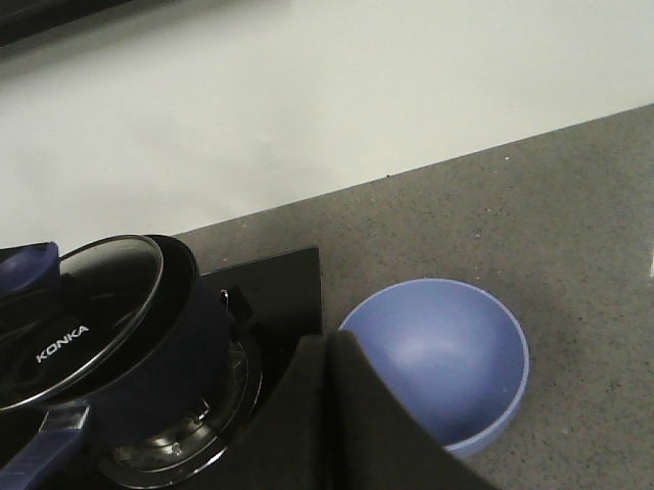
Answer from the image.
the surface at x=615, y=165 distance from viewpoint: 56.0 centimeters
depth at the surface at x=495, y=459: 37.8 centimeters
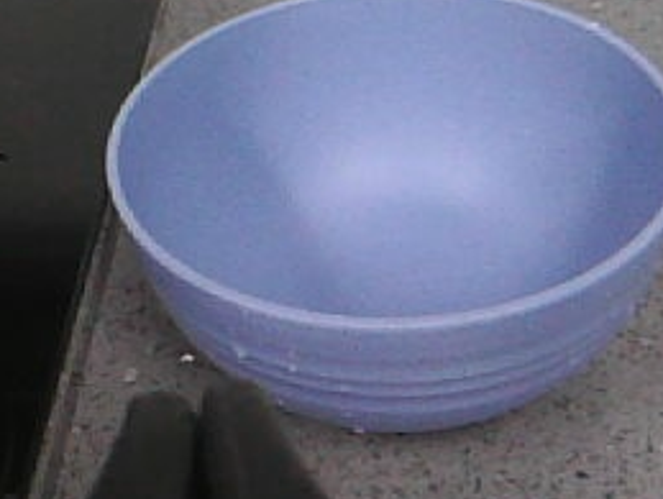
the surface at x=659, y=26 distance from viewpoint: 49.7 centimeters
depth at the surface at x=359, y=223: 39.7 centimeters
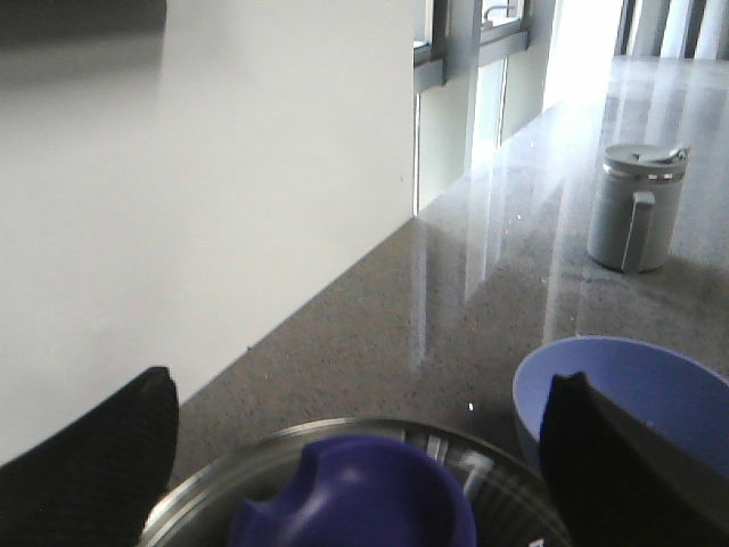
the surface at x=533, y=530 distance from viewpoint: 18.6 centimeters
depth at the surface at x=33, y=476: 7.1 centimeters
